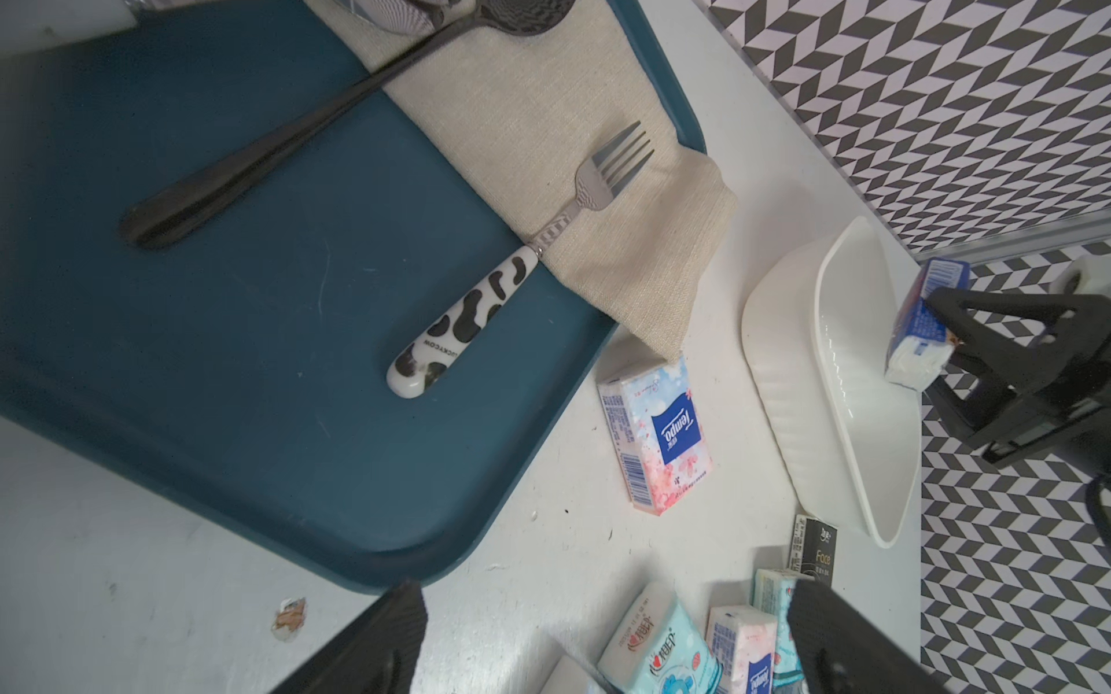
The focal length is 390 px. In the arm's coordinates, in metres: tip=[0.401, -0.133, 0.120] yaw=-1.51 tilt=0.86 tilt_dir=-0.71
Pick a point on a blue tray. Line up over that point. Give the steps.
Blue tray: at (180, 360)
Spot straight below the gripper: (443, 510)
Offset right in the picture ≈ -0.085 m
Offset up in the picture ≈ 0.056 m
Picture right, in the arm's axes = (cos(yaw), sin(yaw)) = (cos(-1.51), sin(-1.51)) = (0.061, -0.998)
Picture up, in the arm's axes = (-sin(yaw), cos(yaw)) = (0.998, 0.061)
Move = offset right × picture right + offset up × picture up = -0.085 × (0.061, -0.998) + 0.056 × (0.998, 0.061) = (0.051, 0.088) m
Goal = tip + move = (0.401, -0.133) + (0.051, 0.088) = (0.452, -0.045) m
Distance to move = √(0.051² + 0.088²) = 0.102 m
Lined up to begin with (within 0.02 m)? 0.102 ≥ 0.02, so no
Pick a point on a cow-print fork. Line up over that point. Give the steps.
Cow-print fork: at (481, 301)
Spot straight below the gripper: (443, 510)
Offset right in the picture ≈ 0.007 m
Offset up in the picture ≈ 0.084 m
Picture right, in the arm's axes = (cos(yaw), sin(yaw)) = (cos(-1.51), sin(-1.51)) = (0.061, -0.998)
Picture up, in the arm's axes = (-sin(yaw), cos(yaw)) = (0.998, 0.061)
Move = offset right × picture right + offset up × picture up = 0.007 × (0.061, -0.998) + 0.084 × (0.998, 0.061) = (0.084, -0.002) m
Goal = tip + move = (0.401, -0.133) + (0.084, -0.002) = (0.485, -0.135) m
Distance to move = √(0.084² + (-0.002)²) = 0.084 m
Lined up to begin with (within 0.02 m)? 0.084 ≥ 0.02, so no
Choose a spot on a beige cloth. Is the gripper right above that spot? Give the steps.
Beige cloth: at (541, 120)
Spot straight below the gripper: (443, 510)
Offset right in the picture ≈ 0.036 m
Offset up in the picture ≈ 0.174 m
Picture right, in the arm's axes = (cos(yaw), sin(yaw)) = (cos(-1.51), sin(-1.51)) = (0.061, -0.998)
Picture up, in the arm's axes = (-sin(yaw), cos(yaw)) = (0.998, 0.061)
Move = offset right × picture right + offset up × picture up = 0.036 × (0.061, -0.998) + 0.174 × (0.998, 0.061) = (0.176, -0.025) m
Goal = tip + move = (0.401, -0.133) + (0.176, -0.025) = (0.577, -0.158) m
Distance to move = √(0.176² + (-0.025)²) = 0.178 m
Lined up (within 0.02 m)? 0.178 ≥ 0.02, so no
